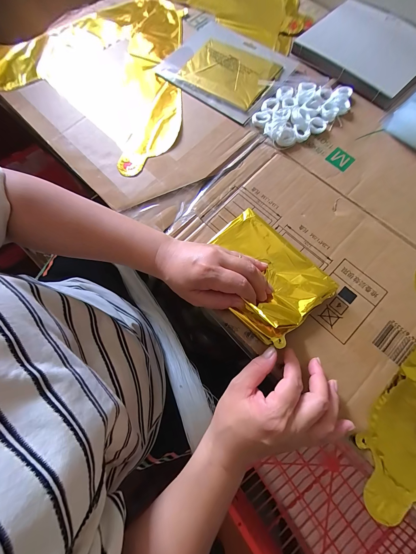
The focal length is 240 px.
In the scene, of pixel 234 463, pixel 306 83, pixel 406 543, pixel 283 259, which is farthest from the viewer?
pixel 406 543

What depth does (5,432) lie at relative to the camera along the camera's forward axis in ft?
0.506

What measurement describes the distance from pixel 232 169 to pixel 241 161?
0.022 meters

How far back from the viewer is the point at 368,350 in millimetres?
279

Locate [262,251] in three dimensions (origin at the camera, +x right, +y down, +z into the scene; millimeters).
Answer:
(72, -34, 313)

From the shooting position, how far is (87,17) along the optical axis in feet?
1.616

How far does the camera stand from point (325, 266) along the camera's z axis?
0.311 meters

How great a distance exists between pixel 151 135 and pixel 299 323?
1.168 feet

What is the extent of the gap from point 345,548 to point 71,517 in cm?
70.3

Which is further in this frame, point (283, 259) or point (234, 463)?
point (283, 259)

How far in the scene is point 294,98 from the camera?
0.391 metres

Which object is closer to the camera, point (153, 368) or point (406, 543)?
point (153, 368)

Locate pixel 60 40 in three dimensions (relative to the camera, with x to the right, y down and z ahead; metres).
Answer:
(-0.296, -0.474, 0.474)

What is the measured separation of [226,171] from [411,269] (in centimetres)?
28.4

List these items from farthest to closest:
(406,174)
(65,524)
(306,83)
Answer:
(306,83) → (406,174) → (65,524)

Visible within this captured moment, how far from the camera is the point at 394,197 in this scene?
1.114ft

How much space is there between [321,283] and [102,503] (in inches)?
12.24

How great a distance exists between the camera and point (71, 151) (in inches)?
14.83

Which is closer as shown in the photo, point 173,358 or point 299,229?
point 299,229

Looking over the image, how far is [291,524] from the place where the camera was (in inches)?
21.35

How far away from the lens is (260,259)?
310 millimetres

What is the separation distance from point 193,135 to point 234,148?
70 mm

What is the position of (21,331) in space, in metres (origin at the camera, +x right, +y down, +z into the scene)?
(-0.148, 0.043, 0.189)
